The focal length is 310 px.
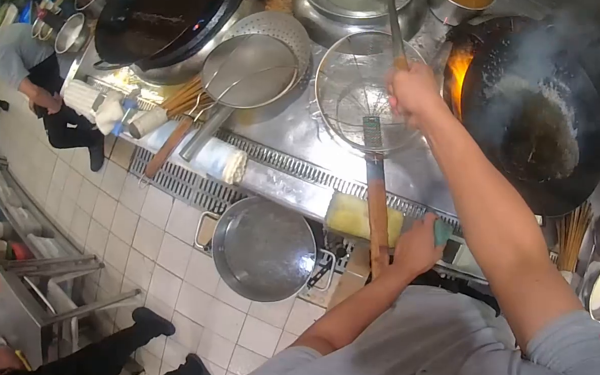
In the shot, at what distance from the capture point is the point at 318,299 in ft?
4.82

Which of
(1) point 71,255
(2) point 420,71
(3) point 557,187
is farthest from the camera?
(1) point 71,255

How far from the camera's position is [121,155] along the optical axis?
66.81 inches

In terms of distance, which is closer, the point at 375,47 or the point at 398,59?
the point at 398,59

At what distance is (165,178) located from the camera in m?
1.63

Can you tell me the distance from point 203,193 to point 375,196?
3.776ft

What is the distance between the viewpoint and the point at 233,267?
96.3cm

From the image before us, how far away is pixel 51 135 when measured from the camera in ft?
4.16

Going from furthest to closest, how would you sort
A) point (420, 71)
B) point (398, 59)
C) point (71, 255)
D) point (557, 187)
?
point (71, 255) → point (557, 187) → point (398, 59) → point (420, 71)

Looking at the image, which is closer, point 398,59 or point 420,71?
point 420,71

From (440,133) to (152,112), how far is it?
655mm

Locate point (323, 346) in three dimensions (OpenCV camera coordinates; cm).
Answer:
(2.9, 23.9, 42.5)

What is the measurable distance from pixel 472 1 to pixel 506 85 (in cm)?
24.3

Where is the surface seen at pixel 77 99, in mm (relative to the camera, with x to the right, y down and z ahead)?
(-807, -286, 872)

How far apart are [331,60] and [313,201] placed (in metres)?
0.38

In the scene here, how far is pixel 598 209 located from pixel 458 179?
2.172 ft

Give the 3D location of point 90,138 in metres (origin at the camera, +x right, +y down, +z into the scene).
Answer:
(-1.341, -0.273, 1.638)

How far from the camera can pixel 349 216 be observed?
65.9 centimetres

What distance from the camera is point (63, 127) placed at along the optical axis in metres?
1.32

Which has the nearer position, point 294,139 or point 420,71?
point 420,71

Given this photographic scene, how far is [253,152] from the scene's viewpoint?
2.670ft

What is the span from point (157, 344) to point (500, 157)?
1.88 metres

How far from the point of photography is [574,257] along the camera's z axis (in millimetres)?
550
